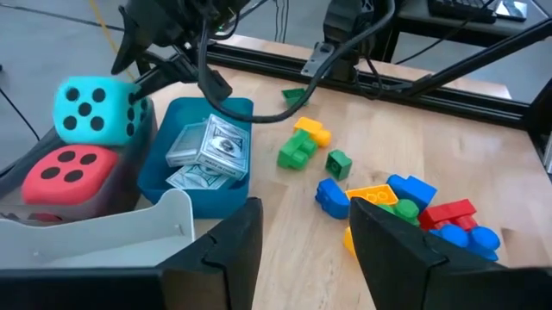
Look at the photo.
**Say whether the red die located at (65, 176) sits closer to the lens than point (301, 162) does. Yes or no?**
Yes

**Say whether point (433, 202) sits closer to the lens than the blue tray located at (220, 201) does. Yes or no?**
No

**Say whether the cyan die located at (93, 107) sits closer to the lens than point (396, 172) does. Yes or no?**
Yes

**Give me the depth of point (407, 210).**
332 mm

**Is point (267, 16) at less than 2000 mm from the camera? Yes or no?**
No

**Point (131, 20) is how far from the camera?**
276 mm

